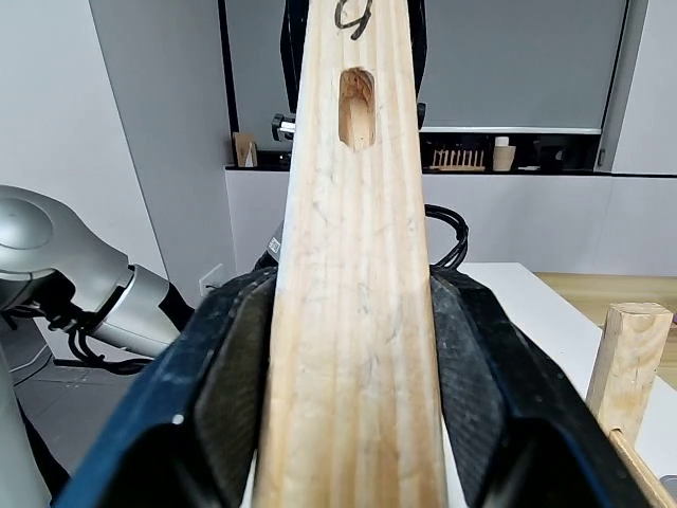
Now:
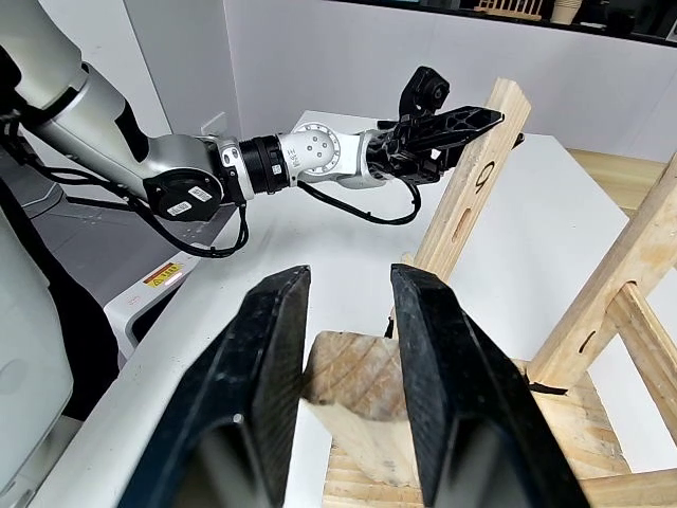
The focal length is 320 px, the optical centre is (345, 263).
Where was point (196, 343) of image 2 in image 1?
out of view
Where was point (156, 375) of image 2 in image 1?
out of view
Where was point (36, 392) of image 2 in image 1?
out of view
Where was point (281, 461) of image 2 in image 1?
on the gripper
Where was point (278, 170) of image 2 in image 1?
hidden
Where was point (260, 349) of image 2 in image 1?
on the gripper
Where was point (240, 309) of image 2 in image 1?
on the gripper
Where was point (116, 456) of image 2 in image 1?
out of view
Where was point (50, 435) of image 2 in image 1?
out of view
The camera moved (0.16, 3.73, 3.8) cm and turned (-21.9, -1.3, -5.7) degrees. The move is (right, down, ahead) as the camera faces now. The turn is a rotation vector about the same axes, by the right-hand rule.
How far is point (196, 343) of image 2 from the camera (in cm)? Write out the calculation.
Match in image 1: out of view, so can't triangulate
Estimated depth ≈ 33.5 cm
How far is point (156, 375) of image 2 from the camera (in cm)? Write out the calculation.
Match in image 1: out of view, so can't triangulate
Estimated depth ≈ 30.6 cm
